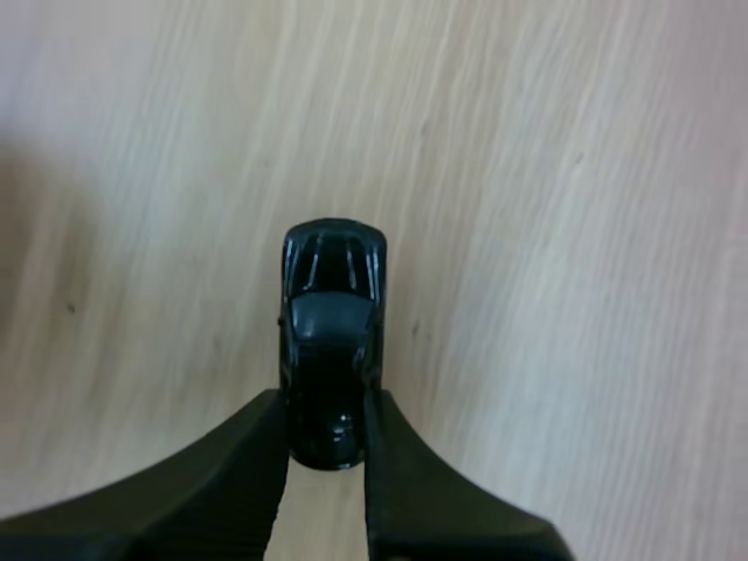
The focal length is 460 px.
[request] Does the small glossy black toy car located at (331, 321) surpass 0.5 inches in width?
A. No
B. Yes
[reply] B.
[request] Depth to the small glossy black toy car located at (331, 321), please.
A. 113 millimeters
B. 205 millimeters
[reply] A.
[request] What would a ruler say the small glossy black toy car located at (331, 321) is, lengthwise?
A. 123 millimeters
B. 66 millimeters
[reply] B.
